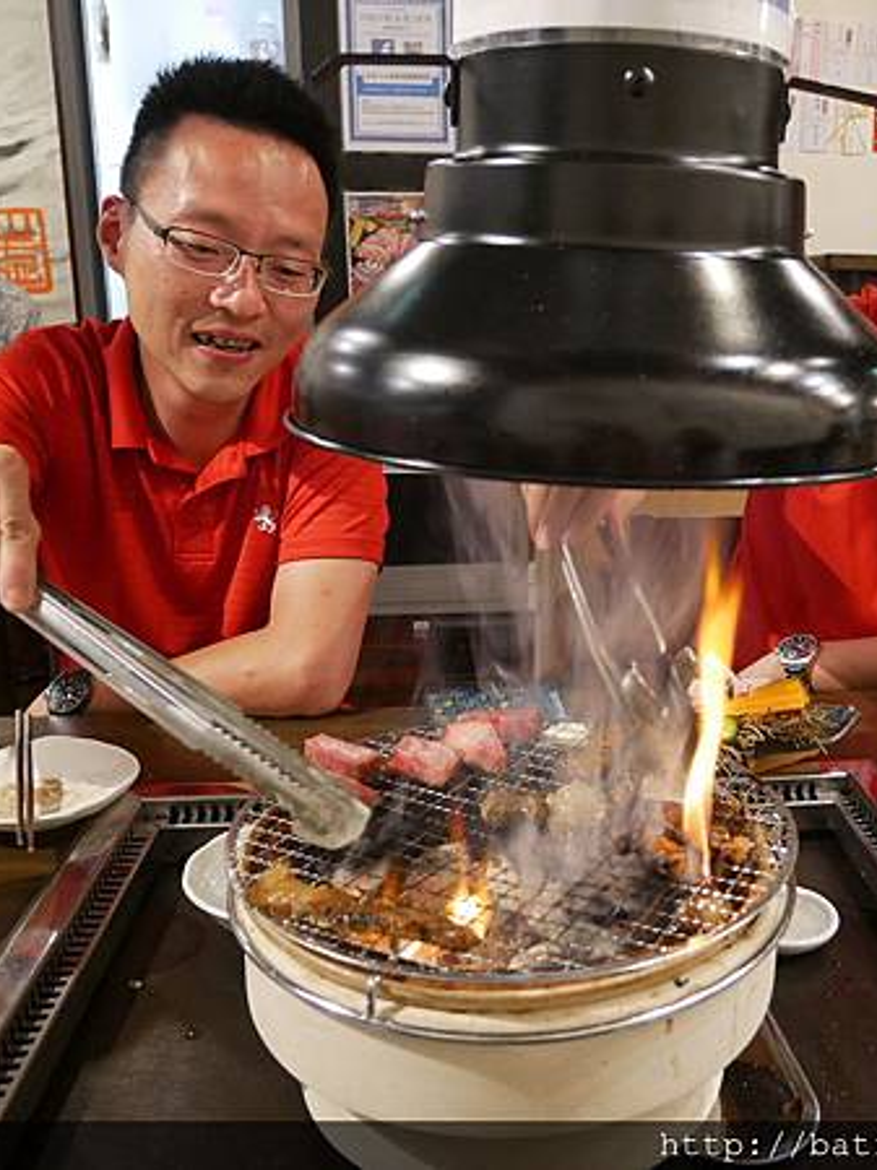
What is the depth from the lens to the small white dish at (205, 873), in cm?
55.9
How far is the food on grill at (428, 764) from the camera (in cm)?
54.5
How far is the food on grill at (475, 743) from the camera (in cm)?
55.9
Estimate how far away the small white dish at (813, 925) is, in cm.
54.7
